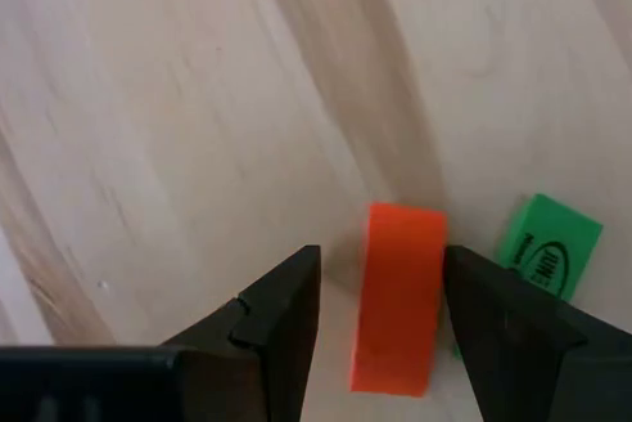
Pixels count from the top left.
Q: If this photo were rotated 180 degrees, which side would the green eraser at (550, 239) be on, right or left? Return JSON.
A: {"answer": "left"}
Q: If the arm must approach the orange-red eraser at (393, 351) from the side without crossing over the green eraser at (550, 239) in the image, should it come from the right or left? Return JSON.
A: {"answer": "left"}
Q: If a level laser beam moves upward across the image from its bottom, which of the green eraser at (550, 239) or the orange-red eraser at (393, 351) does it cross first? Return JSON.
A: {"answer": "the orange-red eraser"}
